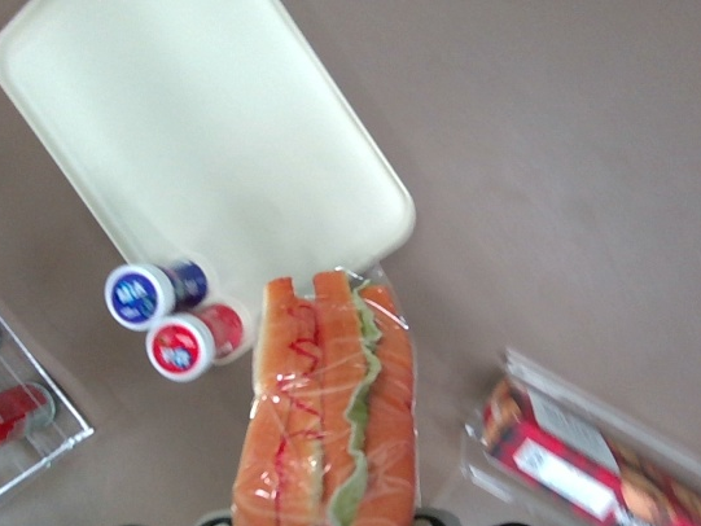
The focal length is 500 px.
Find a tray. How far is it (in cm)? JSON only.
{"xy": [192, 117], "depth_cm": 46.8}
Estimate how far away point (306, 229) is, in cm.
47.0
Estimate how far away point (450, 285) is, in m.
0.459
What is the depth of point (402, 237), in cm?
45.6
